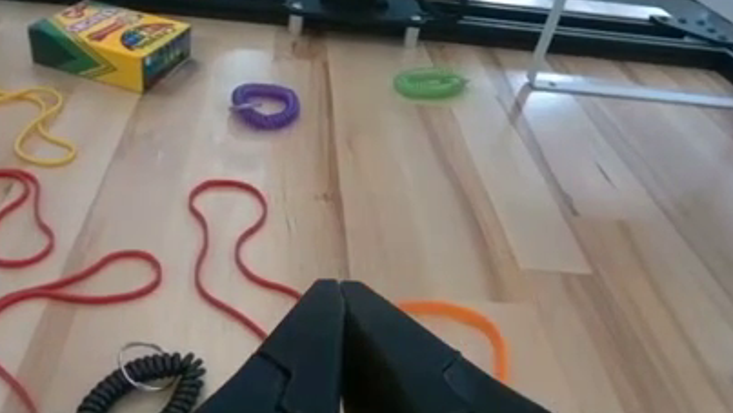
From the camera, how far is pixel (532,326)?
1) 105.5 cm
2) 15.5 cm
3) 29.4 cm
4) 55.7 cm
3) 29.4 cm
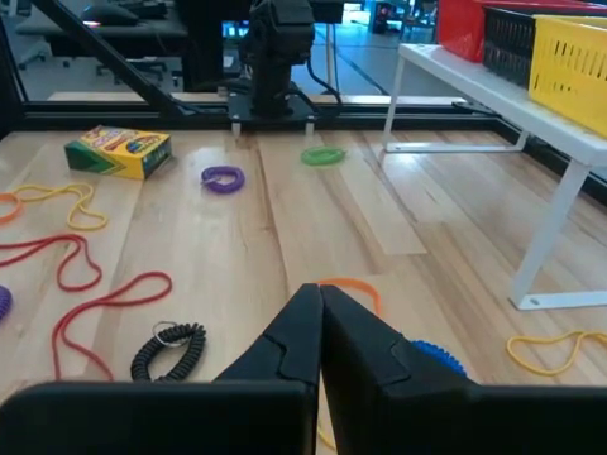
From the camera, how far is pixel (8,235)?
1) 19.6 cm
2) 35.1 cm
2) 35.1 cm
